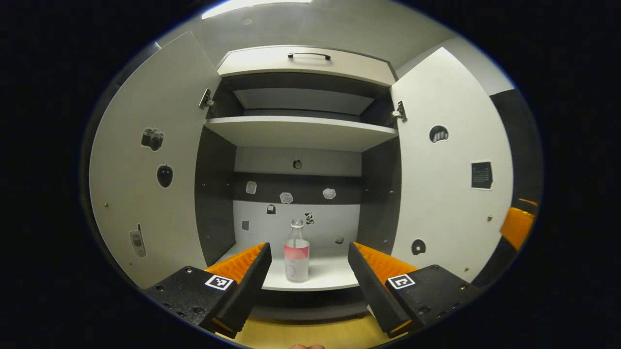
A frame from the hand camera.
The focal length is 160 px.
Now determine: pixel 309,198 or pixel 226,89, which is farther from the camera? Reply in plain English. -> It's pixel 309,198.
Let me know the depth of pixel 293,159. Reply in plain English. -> About 0.551 meters.
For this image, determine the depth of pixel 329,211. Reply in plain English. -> 0.547 meters, roughly.
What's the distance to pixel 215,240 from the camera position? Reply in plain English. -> About 0.360 meters from the camera.
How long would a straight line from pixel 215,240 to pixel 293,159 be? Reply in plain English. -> Estimated: 0.406 meters.
